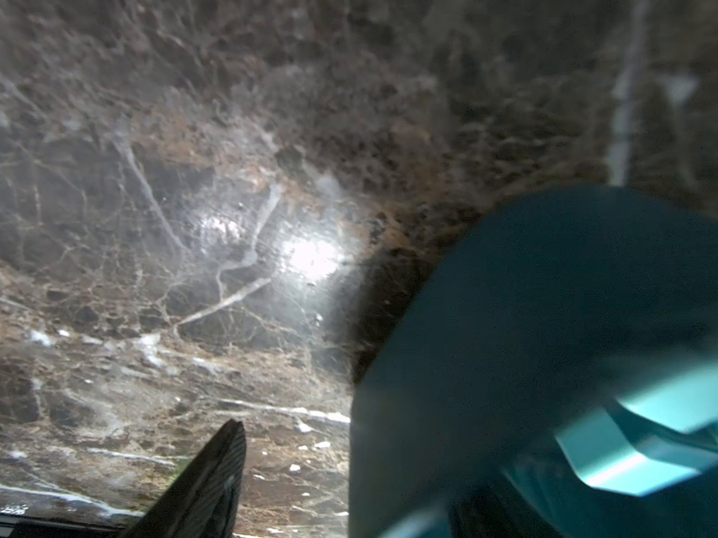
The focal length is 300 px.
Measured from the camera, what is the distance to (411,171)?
9.1 cm

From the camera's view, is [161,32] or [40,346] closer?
[161,32]

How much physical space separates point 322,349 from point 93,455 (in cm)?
15.5

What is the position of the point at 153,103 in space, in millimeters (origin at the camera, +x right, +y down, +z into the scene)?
(-54, -41, 75)

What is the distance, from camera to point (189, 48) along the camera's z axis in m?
0.070

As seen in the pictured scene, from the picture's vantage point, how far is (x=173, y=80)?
0.238 ft

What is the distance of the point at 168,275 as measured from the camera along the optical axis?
0.102 meters

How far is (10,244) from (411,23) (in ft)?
0.451

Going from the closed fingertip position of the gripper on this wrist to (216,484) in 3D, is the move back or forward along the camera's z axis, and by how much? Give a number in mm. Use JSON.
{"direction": "back", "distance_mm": 22}

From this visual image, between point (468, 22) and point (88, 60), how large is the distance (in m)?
0.093

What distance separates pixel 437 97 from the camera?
3.18 inches

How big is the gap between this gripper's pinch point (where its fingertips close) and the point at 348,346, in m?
0.038

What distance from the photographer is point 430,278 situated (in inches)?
4.42

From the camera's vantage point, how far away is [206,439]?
0.528ft

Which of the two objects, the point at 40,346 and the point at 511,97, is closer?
the point at 511,97

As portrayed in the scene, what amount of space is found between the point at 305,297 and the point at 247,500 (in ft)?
0.579

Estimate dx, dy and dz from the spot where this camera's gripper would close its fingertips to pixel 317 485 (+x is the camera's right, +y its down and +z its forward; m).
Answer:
(-0.021, 0.084, 0.103)

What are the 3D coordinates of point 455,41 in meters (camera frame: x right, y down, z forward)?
(0.023, -0.052, 0.075)

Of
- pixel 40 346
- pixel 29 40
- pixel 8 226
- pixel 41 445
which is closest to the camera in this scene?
pixel 29 40

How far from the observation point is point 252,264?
103mm

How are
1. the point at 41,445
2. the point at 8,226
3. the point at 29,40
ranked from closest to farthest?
the point at 29,40 < the point at 8,226 < the point at 41,445

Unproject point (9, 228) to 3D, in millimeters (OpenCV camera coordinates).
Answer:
(-112, -12, 88)

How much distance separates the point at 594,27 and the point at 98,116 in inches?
5.02

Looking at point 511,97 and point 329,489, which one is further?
point 329,489

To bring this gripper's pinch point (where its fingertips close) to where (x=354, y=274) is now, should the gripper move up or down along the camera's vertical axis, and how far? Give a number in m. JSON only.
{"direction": "up", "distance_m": 0.047}

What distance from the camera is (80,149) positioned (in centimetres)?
7.9

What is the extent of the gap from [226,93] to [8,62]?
5.2 centimetres
